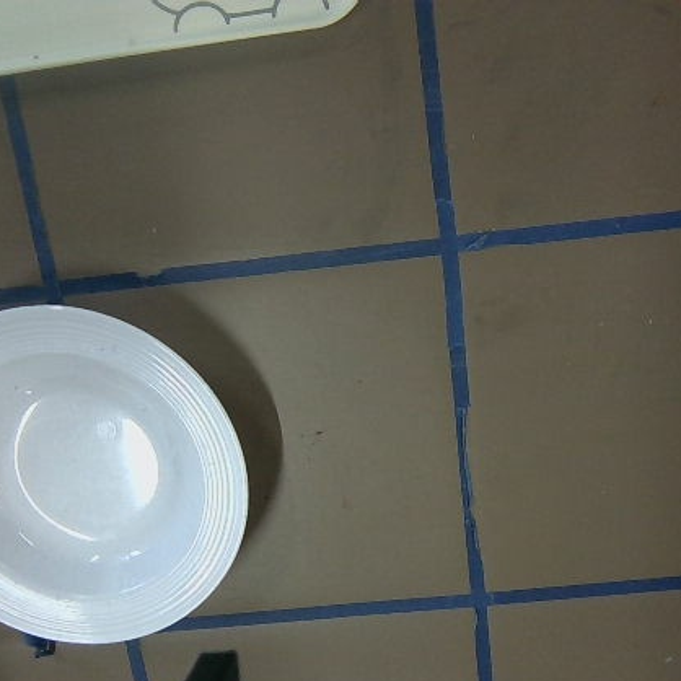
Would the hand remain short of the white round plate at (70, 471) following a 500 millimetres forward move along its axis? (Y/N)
N
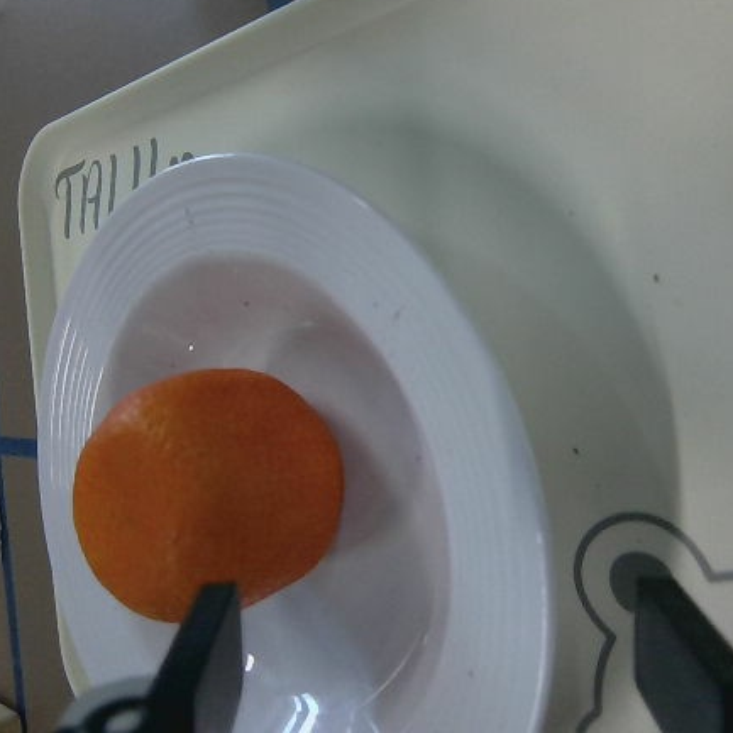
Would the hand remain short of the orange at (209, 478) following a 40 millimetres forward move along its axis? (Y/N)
Y
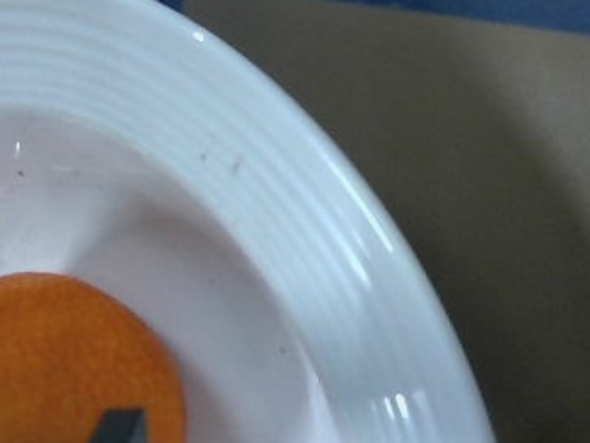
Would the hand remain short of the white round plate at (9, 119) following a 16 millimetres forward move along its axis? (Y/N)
Y
